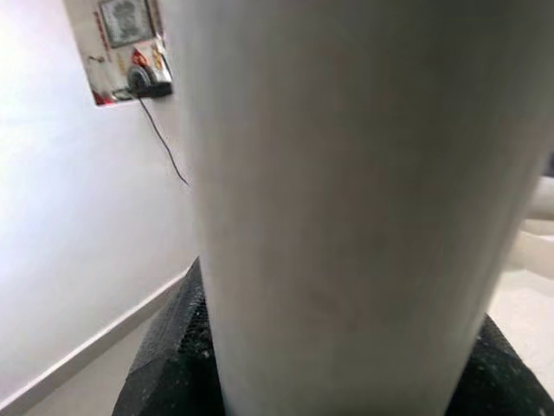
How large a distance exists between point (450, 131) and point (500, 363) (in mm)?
45

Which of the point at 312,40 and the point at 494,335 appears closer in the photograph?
the point at 312,40

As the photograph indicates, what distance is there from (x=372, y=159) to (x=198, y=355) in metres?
0.044

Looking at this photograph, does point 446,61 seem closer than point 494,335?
Yes

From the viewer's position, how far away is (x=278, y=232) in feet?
0.176

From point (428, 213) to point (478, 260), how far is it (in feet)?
0.044

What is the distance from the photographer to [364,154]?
0.047 m

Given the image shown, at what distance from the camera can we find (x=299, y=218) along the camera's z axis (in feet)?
0.170

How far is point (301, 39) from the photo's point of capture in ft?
0.142

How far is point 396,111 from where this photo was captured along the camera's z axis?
0.044 meters

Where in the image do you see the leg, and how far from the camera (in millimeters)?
[346, 217], 51 millimeters

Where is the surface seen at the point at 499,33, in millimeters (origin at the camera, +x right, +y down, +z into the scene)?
(26, -20, 40)

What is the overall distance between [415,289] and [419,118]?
1.06 inches

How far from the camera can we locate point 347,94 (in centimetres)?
4.5

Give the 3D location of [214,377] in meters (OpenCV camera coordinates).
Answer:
(-0.011, 0.031, 0.063)

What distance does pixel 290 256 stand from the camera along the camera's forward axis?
5.4cm

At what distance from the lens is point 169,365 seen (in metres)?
0.058
